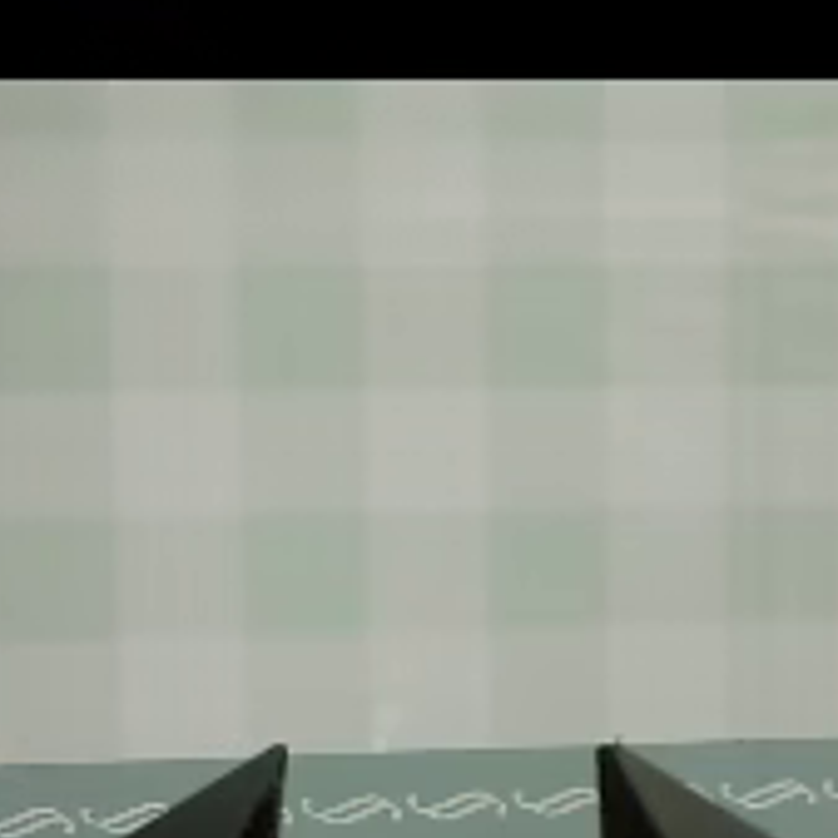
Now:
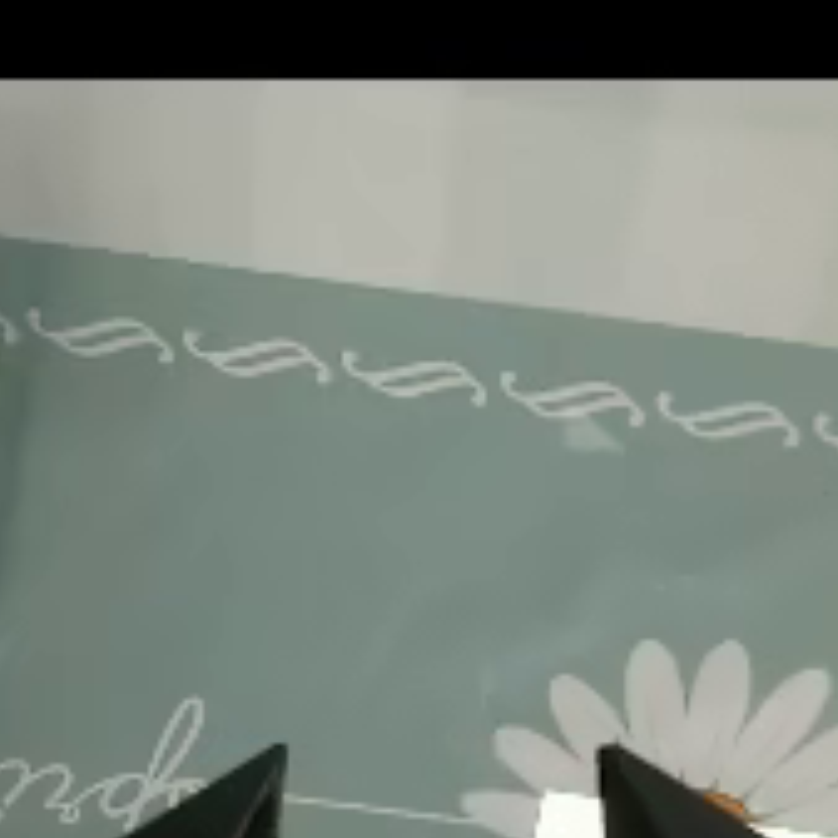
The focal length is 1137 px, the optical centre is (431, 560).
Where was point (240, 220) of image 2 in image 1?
[111, 726]
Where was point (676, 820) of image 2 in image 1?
on the gripper
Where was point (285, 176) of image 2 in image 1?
[139, 694]
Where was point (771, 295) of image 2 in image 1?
[466, 717]
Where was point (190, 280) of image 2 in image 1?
[80, 771]
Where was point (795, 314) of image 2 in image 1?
[485, 727]
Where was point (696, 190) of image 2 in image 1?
[404, 662]
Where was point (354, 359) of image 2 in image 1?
hidden
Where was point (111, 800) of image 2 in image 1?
out of view
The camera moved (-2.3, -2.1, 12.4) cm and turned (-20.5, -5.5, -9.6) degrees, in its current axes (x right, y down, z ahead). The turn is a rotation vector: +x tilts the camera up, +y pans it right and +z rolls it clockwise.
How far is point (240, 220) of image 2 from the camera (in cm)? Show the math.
Match in image 1: (111, 726)
Lens distortion: small
Corrected for the turn = (111, 726) rotated by (20.5, 5.5, 9.6) degrees = (233, 270)
Disparity in y = 270 - 220 = 50 px
Pixels from centre = 270 - 560 = -290 px
Depth = (focal length * move down - pixels from centre * move ahead) / disparity = (1137 * (-2.1) - (-290) * 12.4) / 50 = (-2387.7 - (-3596)) / 50 = 1208.3 / 50 = 24.2 cm
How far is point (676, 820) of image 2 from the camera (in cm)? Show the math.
Match in image 1: it moves with the camera, so can't triangulate
Depth by eye ~ 16.0 cm
